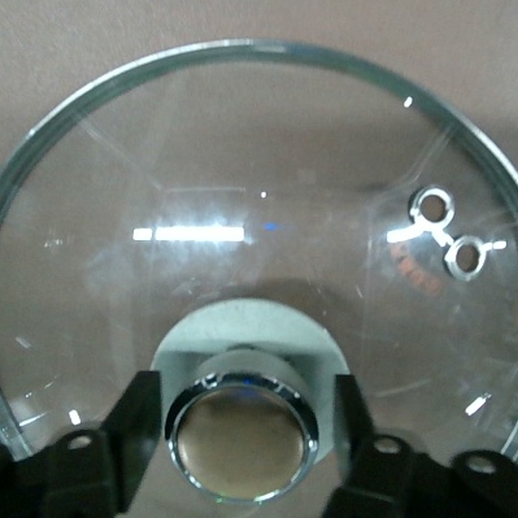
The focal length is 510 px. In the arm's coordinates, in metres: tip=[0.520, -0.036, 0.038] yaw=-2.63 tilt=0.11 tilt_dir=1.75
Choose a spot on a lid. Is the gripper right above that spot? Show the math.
Lid: pixel (290, 175)
Spot straight below the gripper: (246, 416)
Offset right in the image ≈ 0.014 m
Offset up in the image ≈ 0.075 m
Image right, in the arm's axes = (cos(yaw), sin(yaw)) = (cos(-2.63), sin(-2.63)) = (-0.872, -0.490)
Image up, in the arm's axes = (-sin(yaw), cos(yaw)) = (0.490, -0.872)
Move = offset right · image right + offset up · image up = 0.014 · (-0.872, -0.490) + 0.075 · (0.490, -0.872) = (0.025, -0.072) m
Target = tip + move = (0.520, -0.036) + (0.025, -0.072) = (0.545, -0.108) m
Distance to move = √(0.025² + (-0.072)²) = 0.076 m
Lined up (within 0.02 m)? 0.076 ≥ 0.02, so no
